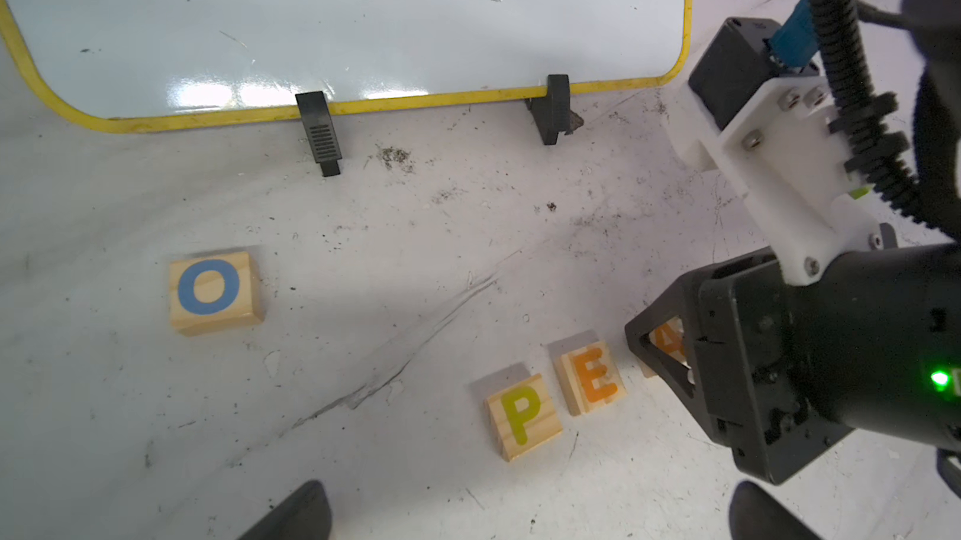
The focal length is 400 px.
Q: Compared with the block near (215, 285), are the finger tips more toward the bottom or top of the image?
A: bottom
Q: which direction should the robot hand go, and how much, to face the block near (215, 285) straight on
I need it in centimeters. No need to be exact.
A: 14 centimeters to the left, then 1 centimeter up
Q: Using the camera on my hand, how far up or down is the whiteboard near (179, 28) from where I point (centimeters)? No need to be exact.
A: 10 centimeters up
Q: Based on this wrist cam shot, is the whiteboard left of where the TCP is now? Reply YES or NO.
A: YES
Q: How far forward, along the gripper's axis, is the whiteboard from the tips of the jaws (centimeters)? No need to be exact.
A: 15 centimeters
